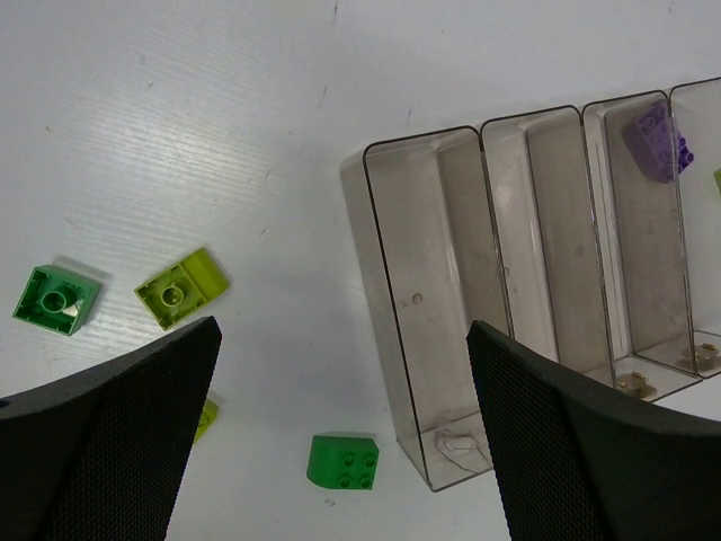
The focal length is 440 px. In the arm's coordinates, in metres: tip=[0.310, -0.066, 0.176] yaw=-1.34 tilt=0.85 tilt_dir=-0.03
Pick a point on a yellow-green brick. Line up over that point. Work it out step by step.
Yellow-green brick: at (188, 284)
Spot straight below the gripper: (285, 282)
Offset right in the image ≈ -0.063 m
Offset up in the image ≈ 0.000 m
Image right, in the arm's axes = (cos(yaw), sin(yaw)) = (cos(-1.34), sin(-1.34)) = (0.229, -0.973)
Image up, in the arm's axes = (-sin(yaw), cos(yaw)) = (0.973, 0.229)
Move = offset right × image right + offset up × image up = -0.063 × (0.229, -0.973) + 0.000 × (0.973, 0.229) = (-0.014, 0.061) m
New position = tip + move = (0.310, -0.066) + (-0.014, 0.061) = (0.296, -0.005) m
Distance to move = √((-0.014)² + 0.061²) = 0.063 m
Lined up to begin with (within 0.02 m)? 0.063 ≥ 0.02, so no
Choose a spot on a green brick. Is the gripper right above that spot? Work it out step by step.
Green brick: at (59, 298)
Spot straight below the gripper: (285, 282)
Offset right in the image ≈ -0.137 m
Offset up in the image ≈ -0.008 m
Image right, in the arm's axes = (cos(yaw), sin(yaw)) = (cos(-1.34), sin(-1.34)) = (0.229, -0.973)
Image up, in the arm's axes = (-sin(yaw), cos(yaw)) = (0.973, 0.229)
Move = offset right × image right + offset up × image up = -0.137 × (0.229, -0.973) + (-0.008) × (0.973, 0.229) = (-0.039, 0.131) m
New position = tip + move = (0.310, -0.066) + (-0.039, 0.131) = (0.271, 0.065) m
Distance to move = √((-0.039)² + 0.131²) = 0.137 m
Lined up (within 0.02 m)? 0.137 ≥ 0.02, so no
